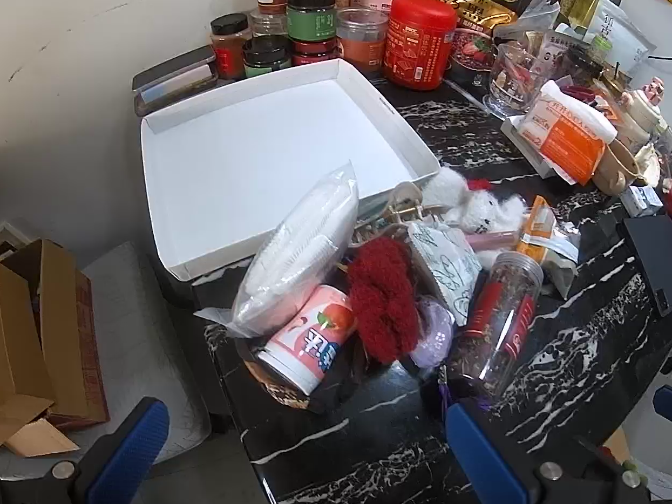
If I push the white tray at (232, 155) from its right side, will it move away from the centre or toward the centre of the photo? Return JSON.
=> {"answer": "away from the centre"}
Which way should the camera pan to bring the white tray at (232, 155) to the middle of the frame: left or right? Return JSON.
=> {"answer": "left"}
